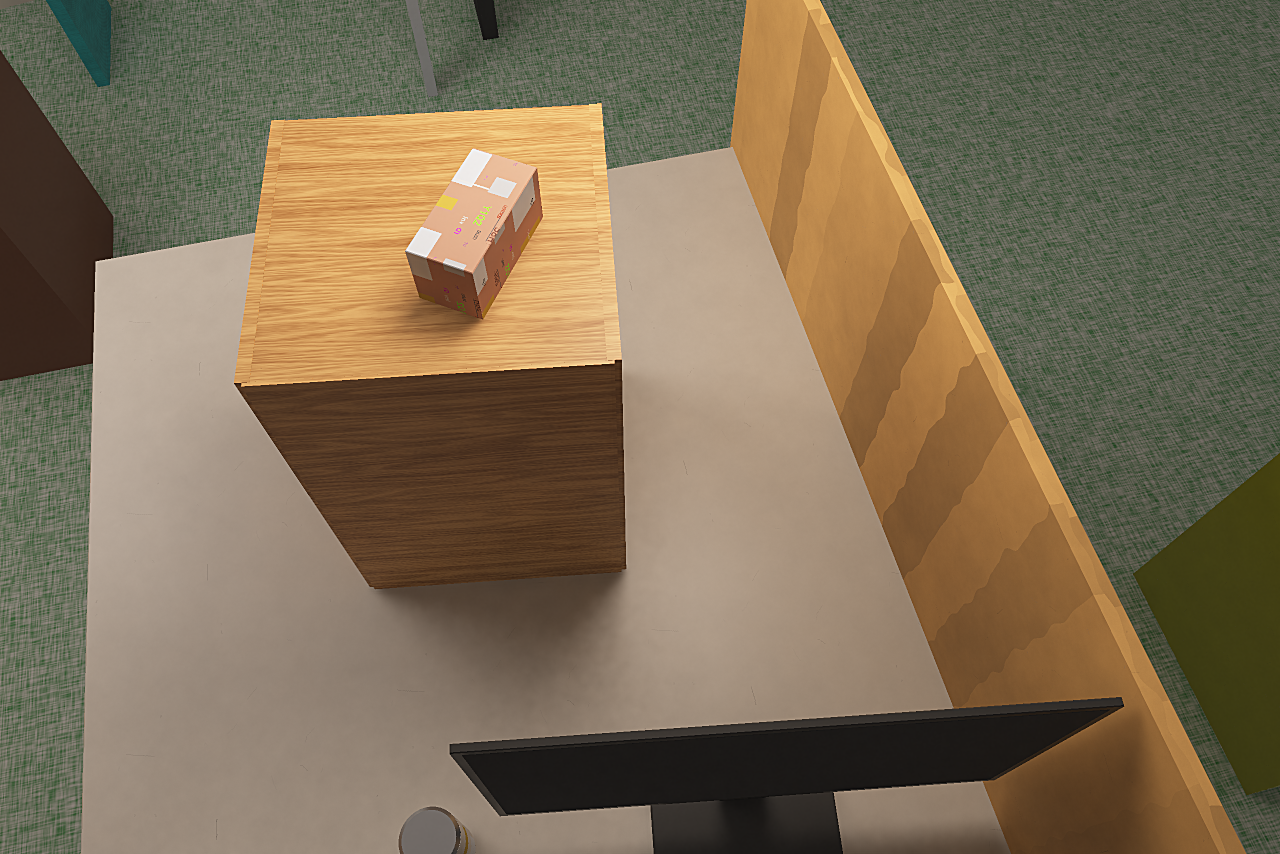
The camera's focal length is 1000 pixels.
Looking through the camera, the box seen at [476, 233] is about 0.873 m away.
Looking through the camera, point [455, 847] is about 1.059 m away.
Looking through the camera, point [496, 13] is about 3.176 m away.
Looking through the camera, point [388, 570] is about 1.272 m away.
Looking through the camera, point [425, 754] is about 1.223 m away.
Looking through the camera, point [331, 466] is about 1.017 m away.
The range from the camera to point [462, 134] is 1.024 m.
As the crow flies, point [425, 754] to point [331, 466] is 0.418 m.
